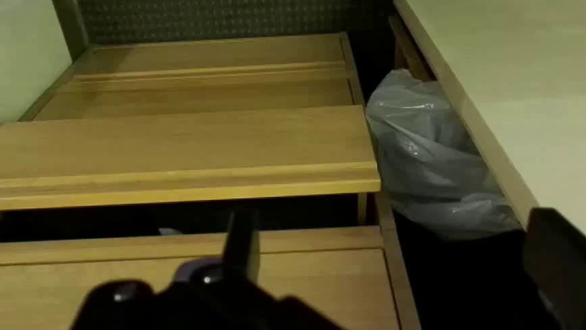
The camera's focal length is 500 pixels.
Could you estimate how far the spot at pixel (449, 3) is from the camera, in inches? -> The camera is 35in from the spot at pixel (449, 3).
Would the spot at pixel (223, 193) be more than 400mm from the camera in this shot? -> Yes.
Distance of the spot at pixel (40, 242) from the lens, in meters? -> About 0.65m from the camera.
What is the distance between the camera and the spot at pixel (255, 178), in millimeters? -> The spot at pixel (255, 178) sits about 624mm away.
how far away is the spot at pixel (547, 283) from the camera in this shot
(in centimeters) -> The spot at pixel (547, 283) sits about 15cm away.
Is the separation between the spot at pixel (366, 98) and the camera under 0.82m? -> No.
